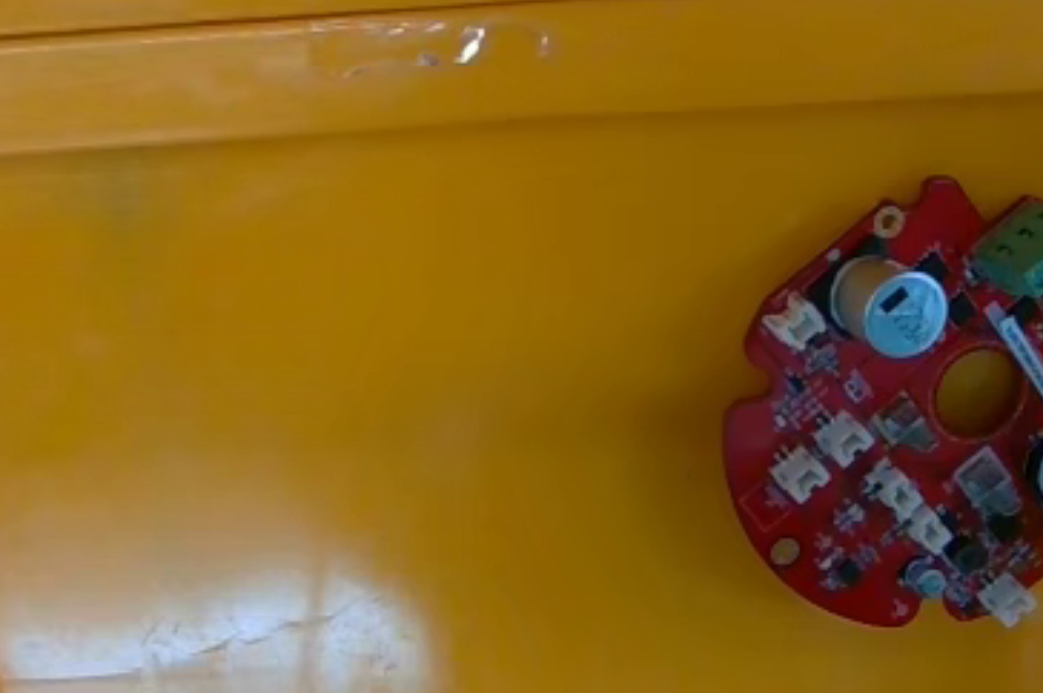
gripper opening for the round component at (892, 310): 2 cm.
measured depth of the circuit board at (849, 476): 22 cm.
